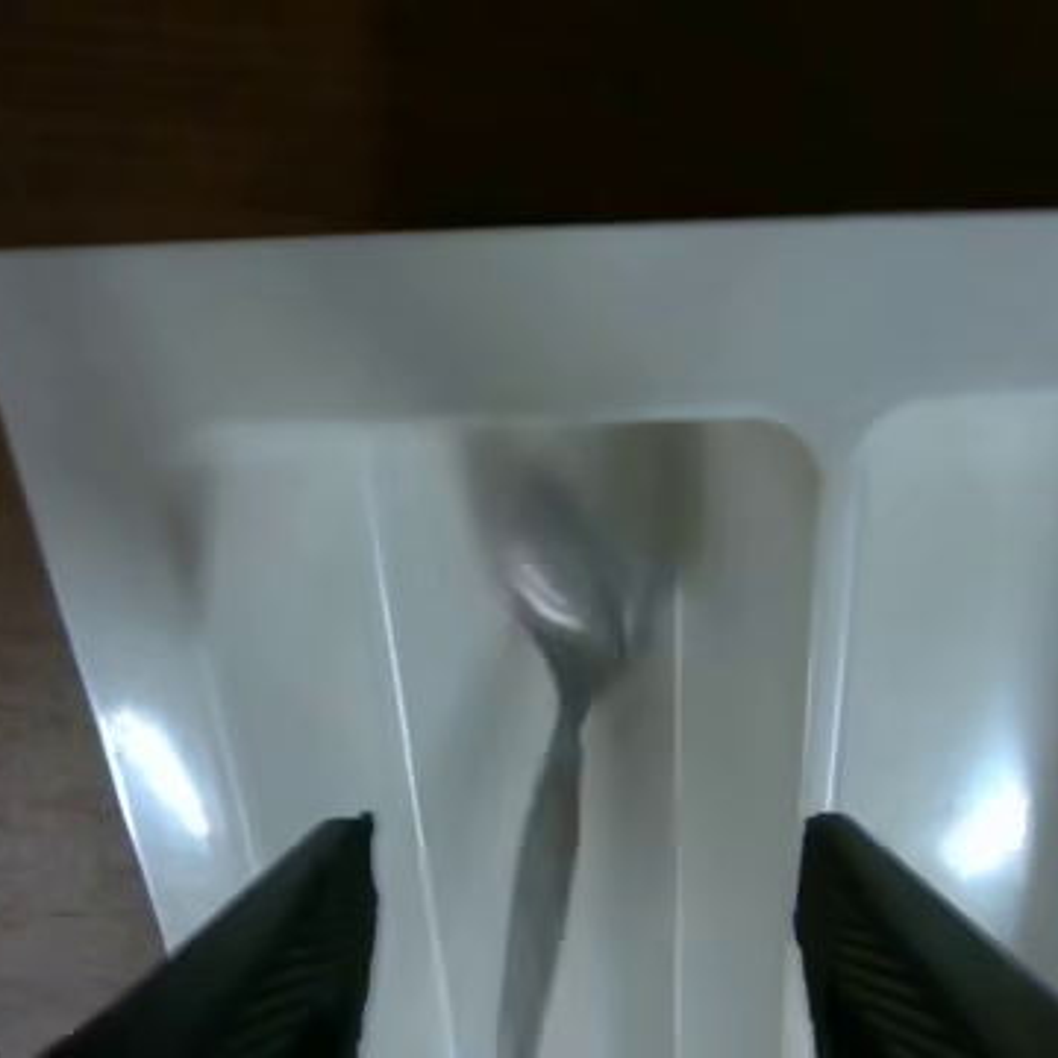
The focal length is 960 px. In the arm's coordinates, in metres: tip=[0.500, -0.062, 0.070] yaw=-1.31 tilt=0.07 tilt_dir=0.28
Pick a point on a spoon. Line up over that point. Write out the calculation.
Spoon: pixel (580, 589)
Going straight down, the gripper lands at: (590, 563)
Offset right in the picture ≈ -0.003 m
Offset up in the picture ≈ -0.006 m
Picture right, in the arm's axes = (cos(yaw), sin(yaw)) = (cos(-1.31), sin(-1.31)) = (0.258, -0.966)
Picture up, in the arm's axes = (-sin(yaw), cos(yaw)) = (0.966, 0.258)
Move = offset right × picture right + offset up × picture up = -0.003 × (0.258, -0.966) + (-0.006) × (0.966, 0.258) = (-0.007, 0.001) m
New position = tip + move = (0.500, -0.062) + (-0.007, 0.001) = (0.493, -0.061) m
Distance to move = √((-0.007)² + 0.001²) = 0.007 m
Lined up to begin with (within 0.02 m)? 0.007 < 0.02, so yes
